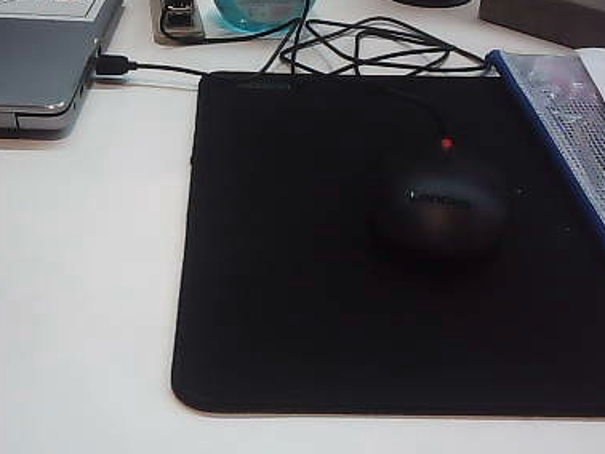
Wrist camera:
Depth ordering question: the surface at (344, 400) in front of the surface at (351, 282) relative to the camera? Return a boolean. -> True
what depth is the surface at (477, 320) at
Answer in cm. Digits only. -> 30.9
Distance of the surface at (237, 368) from the lens (cm)? Digits only. -> 27.6
What distance separates the surface at (431, 314) from the camera (cm)? Digits only. -> 30.9
Now find how far the surface at (431, 314) is from the surface at (477, 320). Answer in cm. Digits only. -> 1.9
